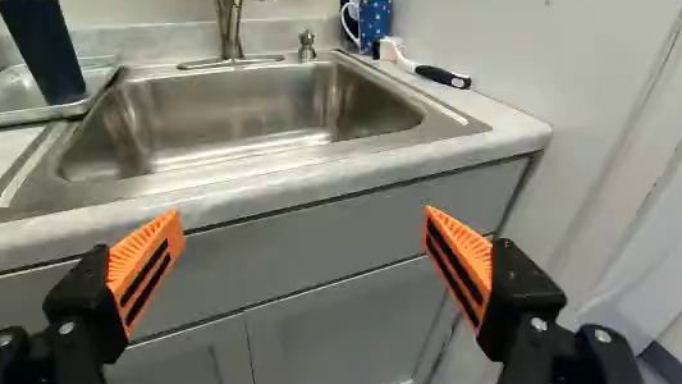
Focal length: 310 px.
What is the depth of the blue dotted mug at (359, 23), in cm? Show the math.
Physical span: about 13.2 cm
Endpoints: (341, 23), (391, 25)
Apparent span = sqrt((391 - 341)^2 + (25 - 23)^2) = 50 px
Distance from the camera = focal length * physical span / apparent span = 310 * 13.2 / 50 = 81.8 cm
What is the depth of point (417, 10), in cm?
69.9
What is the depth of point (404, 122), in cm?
54.5
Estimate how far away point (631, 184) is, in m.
0.37
